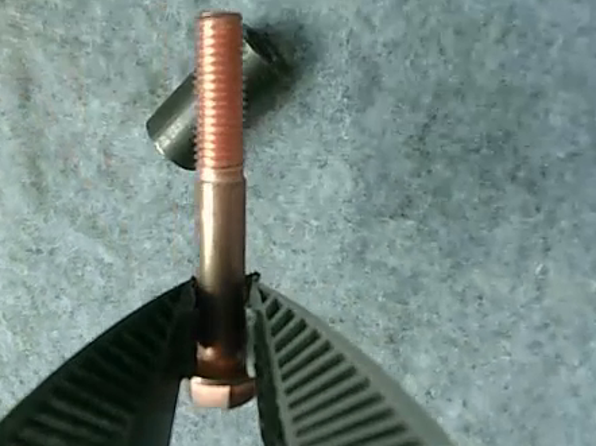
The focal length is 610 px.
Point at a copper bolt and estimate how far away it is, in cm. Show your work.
Location: (223, 384)
Edge pixels: (222, 12), (222, 406)
Span in pixels = 406 − 12 = 394 px
True span ≈ 7.8 cm
Depth = focal length × true span / span in pixels = 610 × 7.8 / 394 = 12.1 cm
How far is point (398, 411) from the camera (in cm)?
8.9
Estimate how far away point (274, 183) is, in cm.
16.2
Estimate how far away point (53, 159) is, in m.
0.17
